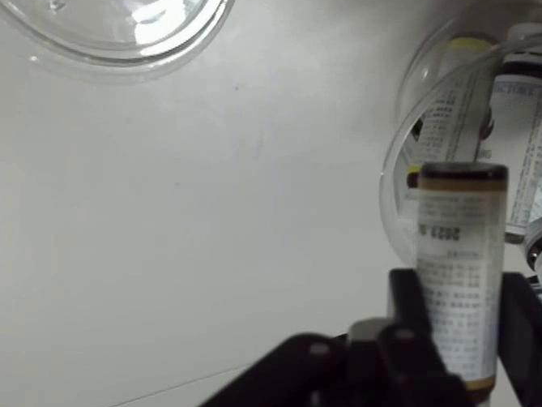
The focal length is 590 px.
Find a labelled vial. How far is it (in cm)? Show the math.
Pixel: (459, 261)
Edges: (418, 274), (502, 278)
Apparent span = sqrt((502 - 418)**2 + (278 - 274)**2) = 84 px
Real span ~ 2.2 cm
Depth = focal length * real span / apparent span = 590 * 2.2 / 84 = 15.5 cm
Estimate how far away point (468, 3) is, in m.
0.249
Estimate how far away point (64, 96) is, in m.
0.269
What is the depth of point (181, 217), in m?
0.310
